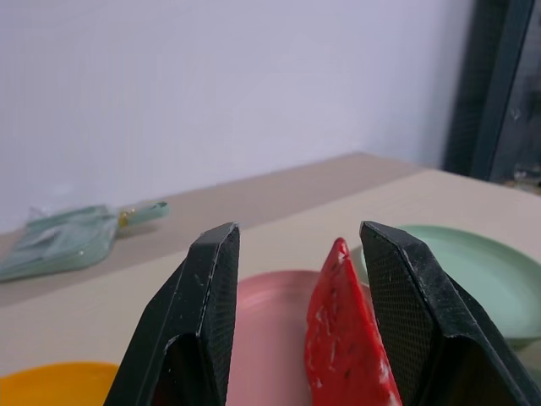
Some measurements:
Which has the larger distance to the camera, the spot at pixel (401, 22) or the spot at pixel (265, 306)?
the spot at pixel (401, 22)
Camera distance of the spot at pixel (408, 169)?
30.9in
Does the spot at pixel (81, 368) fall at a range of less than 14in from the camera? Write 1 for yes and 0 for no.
1
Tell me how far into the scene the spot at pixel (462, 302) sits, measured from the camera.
2.5in
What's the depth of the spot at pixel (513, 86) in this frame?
39.2in
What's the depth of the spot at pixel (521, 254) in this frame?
14.8in
